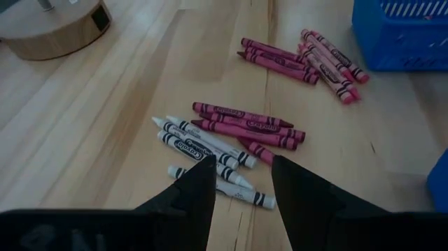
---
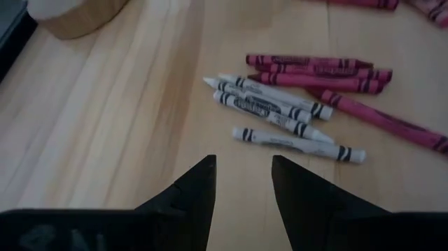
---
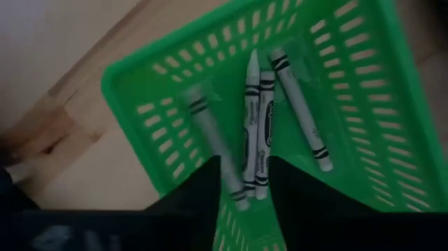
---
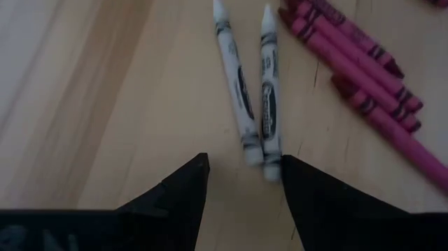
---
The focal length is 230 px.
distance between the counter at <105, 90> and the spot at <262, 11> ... 88 mm
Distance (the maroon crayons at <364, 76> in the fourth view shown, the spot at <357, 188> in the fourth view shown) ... 53 mm
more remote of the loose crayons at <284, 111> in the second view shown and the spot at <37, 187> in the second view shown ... the spot at <37, 187> in the second view shown
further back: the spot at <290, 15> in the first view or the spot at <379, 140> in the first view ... the spot at <290, 15> in the first view
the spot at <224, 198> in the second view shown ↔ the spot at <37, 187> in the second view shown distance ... 171 mm
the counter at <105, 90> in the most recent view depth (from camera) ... 109 mm
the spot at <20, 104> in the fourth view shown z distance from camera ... 107 mm
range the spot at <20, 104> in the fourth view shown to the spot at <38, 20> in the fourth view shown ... 43 mm
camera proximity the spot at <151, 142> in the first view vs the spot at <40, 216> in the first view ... the spot at <40, 216> in the first view
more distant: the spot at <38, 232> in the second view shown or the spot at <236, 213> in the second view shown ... the spot at <236, 213> in the second view shown
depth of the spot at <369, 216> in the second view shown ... 47 mm
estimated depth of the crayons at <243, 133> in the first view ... 188 mm
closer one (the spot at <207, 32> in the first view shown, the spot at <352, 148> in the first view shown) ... the spot at <352, 148> in the first view shown
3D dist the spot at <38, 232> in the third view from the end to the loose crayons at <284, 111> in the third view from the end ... 143 mm
